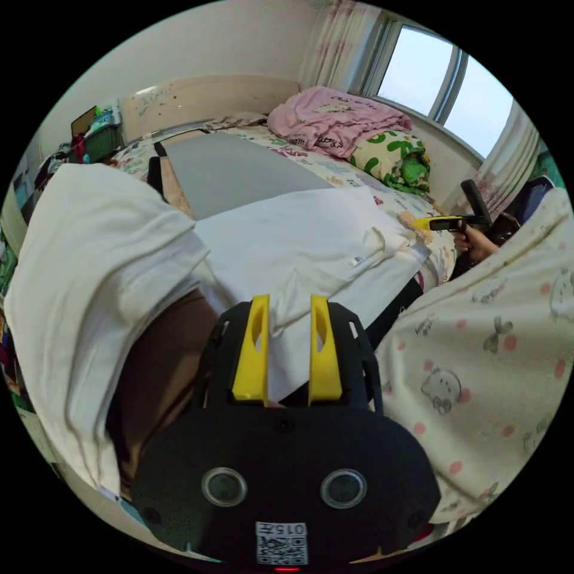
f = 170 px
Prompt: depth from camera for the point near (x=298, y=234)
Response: 38.6 centimetres

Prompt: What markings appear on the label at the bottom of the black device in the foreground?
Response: The label bears a QR code and a short line of printed characters that appears upside down.

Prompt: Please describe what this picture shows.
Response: A fisheye view from a black gripper with yellow jaws shows a bedroom in which white fabric lies across a bed with a flat grey board and bundled bedding, while a hand holds another black and yellow gripper at the right.

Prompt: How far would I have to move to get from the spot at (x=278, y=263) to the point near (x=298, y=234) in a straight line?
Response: 10.7 centimetres

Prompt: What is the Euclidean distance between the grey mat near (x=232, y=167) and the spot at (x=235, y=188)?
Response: 19.1 centimetres

